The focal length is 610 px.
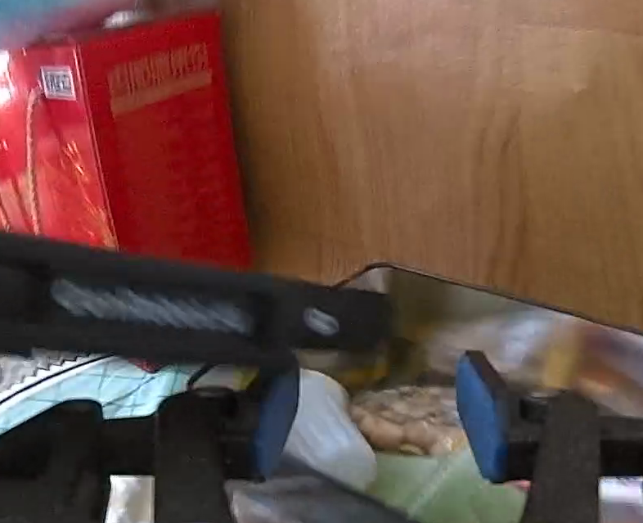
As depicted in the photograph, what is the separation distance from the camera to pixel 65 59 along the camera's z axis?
26.8 centimetres

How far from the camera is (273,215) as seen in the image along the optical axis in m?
0.371

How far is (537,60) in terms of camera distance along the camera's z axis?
226mm

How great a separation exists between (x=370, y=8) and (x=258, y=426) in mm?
227

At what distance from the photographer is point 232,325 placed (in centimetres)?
10.4

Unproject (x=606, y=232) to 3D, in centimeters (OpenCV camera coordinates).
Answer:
(12.2, -1.2, 24.2)

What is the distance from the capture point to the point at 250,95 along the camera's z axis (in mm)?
340

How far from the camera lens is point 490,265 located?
0.293m

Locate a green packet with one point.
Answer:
(447,489)

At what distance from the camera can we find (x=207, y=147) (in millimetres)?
338

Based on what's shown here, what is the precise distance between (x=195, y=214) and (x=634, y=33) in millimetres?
245

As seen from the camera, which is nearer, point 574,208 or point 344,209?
point 574,208

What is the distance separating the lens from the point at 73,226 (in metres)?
0.330

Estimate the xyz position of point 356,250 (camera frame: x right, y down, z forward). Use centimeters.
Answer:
(1.9, -0.6, 34.4)

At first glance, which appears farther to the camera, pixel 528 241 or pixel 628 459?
pixel 528 241

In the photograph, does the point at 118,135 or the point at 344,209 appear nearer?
the point at 118,135

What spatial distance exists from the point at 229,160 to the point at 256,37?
0.073m

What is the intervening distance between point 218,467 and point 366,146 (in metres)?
0.250
